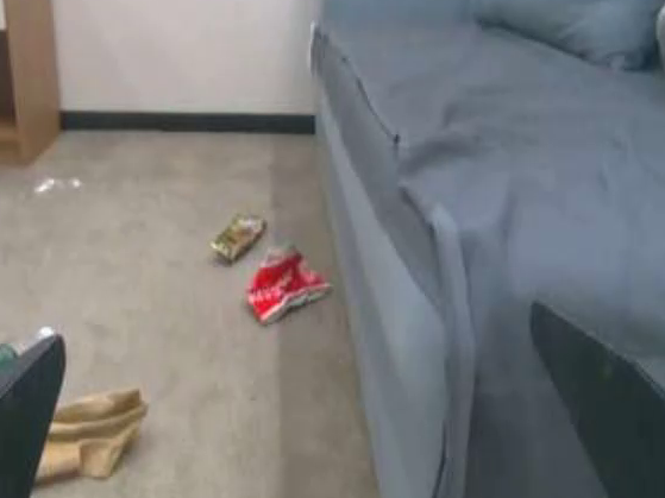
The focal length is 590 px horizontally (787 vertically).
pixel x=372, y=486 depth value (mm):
681
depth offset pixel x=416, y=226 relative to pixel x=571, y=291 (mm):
96
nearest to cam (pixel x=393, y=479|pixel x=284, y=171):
pixel x=393, y=479
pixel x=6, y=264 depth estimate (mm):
1048
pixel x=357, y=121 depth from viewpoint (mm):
764
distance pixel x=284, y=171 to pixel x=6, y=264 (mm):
750
